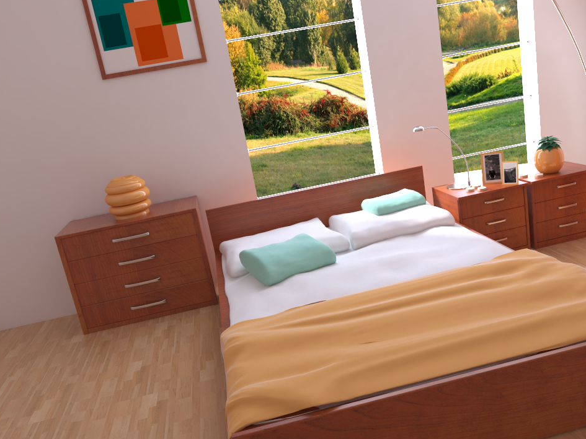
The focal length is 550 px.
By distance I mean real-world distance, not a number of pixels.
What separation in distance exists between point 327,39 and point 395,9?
2073 mm

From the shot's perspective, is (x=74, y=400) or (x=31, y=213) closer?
(x=74, y=400)

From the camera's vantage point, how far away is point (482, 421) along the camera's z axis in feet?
5.62

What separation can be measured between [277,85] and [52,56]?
8.73 ft

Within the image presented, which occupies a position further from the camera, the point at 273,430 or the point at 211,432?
the point at 211,432

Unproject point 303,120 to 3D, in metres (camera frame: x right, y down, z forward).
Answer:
(0.11, -1.03, 5.73)

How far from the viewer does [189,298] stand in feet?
11.0

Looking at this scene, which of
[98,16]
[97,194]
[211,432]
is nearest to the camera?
[211,432]

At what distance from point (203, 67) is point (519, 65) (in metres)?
3.56

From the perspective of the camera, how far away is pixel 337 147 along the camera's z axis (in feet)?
19.2

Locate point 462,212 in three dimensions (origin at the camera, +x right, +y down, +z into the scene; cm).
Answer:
(99, -4, 321)

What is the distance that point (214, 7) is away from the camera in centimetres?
340

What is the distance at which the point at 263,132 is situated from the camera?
5.68 m

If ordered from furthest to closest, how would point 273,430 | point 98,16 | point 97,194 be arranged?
1. point 97,194
2. point 98,16
3. point 273,430

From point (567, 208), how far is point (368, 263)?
1470 millimetres

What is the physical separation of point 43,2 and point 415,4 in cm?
229

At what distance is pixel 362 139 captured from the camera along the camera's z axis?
19.2 feet

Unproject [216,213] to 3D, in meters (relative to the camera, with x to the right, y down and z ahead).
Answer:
(-0.48, -0.03, 3.43)

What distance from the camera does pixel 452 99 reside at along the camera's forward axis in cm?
571

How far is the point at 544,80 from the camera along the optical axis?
3.85 meters

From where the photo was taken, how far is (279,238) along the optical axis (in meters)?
3.16

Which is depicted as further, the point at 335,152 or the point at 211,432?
the point at 335,152

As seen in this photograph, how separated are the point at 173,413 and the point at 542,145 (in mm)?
2580
